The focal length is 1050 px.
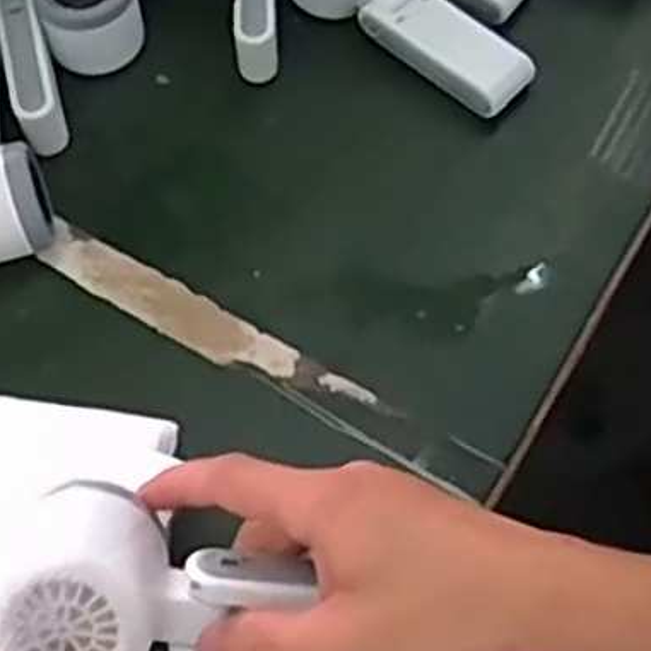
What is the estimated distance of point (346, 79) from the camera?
2.026ft

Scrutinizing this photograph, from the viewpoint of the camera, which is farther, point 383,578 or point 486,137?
point 486,137

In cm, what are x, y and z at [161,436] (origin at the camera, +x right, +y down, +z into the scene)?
(-7.5, 5.0, 48.3)

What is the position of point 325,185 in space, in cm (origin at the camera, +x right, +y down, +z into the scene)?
(0.0, -7.8, 58.0)

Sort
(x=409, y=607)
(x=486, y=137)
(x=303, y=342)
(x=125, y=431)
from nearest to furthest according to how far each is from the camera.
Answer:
(x=409, y=607)
(x=125, y=431)
(x=303, y=342)
(x=486, y=137)

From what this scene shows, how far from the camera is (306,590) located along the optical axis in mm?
374

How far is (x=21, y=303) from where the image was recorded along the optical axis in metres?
0.555

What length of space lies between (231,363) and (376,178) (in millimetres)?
134

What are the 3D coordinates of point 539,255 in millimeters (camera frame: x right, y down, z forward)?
(114, -38, 563)

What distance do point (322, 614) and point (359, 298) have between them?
222mm

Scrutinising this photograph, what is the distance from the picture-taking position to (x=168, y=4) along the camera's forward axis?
2.117ft

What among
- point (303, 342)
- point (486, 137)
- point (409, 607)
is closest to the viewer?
point (409, 607)

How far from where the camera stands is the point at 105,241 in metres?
0.570

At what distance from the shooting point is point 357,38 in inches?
24.68

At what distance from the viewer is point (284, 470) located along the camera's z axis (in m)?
0.377

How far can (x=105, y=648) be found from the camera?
36.4 cm

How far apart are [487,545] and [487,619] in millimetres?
24

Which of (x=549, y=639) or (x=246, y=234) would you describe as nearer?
(x=549, y=639)

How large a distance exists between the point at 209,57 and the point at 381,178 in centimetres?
13.9

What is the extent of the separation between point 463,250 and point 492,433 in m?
0.108

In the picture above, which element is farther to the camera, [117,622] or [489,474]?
[489,474]

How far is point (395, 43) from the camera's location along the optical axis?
60.7 cm

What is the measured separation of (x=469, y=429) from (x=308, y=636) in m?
0.186
